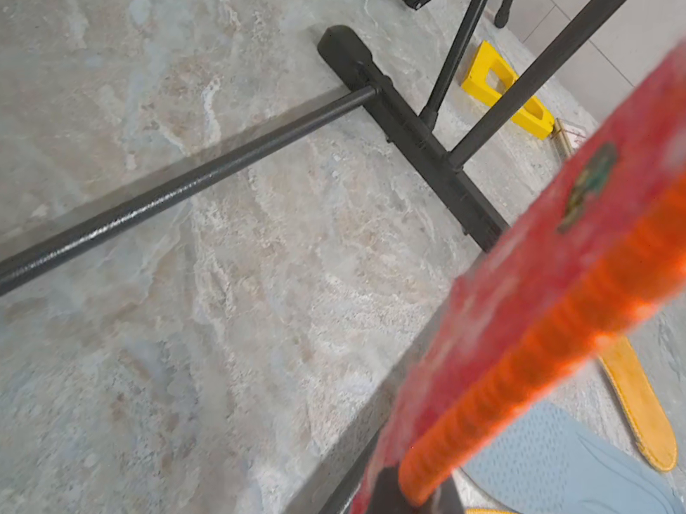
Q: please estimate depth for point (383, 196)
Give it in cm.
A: 38.3 cm
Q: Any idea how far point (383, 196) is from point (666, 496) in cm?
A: 34.0 cm
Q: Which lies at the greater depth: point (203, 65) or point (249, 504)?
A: point (203, 65)
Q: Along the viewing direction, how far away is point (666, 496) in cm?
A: 37.7 cm
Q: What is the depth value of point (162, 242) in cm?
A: 29.2 cm
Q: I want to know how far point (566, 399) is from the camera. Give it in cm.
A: 38.1 cm
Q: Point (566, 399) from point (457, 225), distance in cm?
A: 16.6 cm
